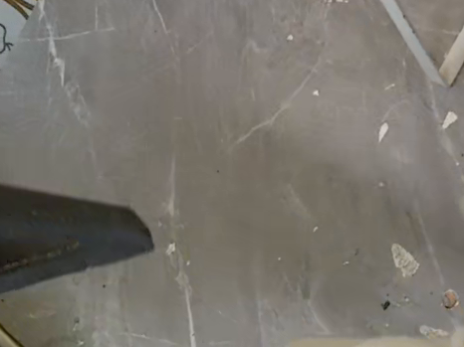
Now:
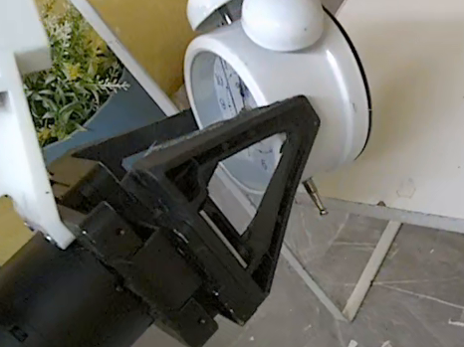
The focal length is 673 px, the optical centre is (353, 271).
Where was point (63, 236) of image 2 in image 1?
moved
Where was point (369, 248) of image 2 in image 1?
out of view
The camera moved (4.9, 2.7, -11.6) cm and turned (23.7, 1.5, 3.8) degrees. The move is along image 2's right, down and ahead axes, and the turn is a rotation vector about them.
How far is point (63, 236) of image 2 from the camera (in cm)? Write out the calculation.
Same point in image 1: it moved, so can't triangulate
Depth by eye ≈ 24.0 cm
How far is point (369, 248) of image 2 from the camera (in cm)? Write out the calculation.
Same point in image 1: out of view, so can't triangulate
Depth by eye ≈ 56.5 cm
